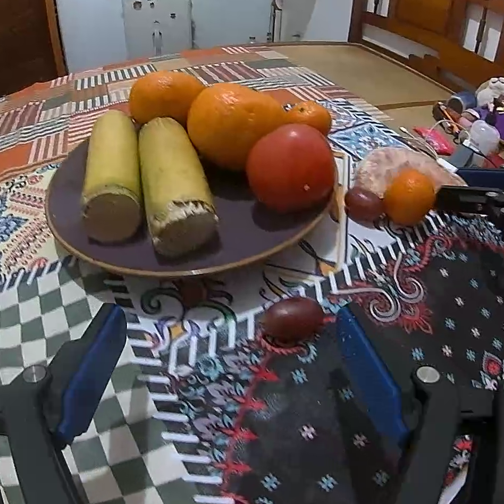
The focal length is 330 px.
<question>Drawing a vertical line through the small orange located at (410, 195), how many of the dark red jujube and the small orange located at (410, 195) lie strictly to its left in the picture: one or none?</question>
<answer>one</answer>
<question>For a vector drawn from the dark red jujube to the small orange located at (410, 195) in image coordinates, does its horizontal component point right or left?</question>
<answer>right</answer>
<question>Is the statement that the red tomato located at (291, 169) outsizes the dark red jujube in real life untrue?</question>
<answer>no</answer>
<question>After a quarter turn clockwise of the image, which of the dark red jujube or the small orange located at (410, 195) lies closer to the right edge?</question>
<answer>the small orange</answer>
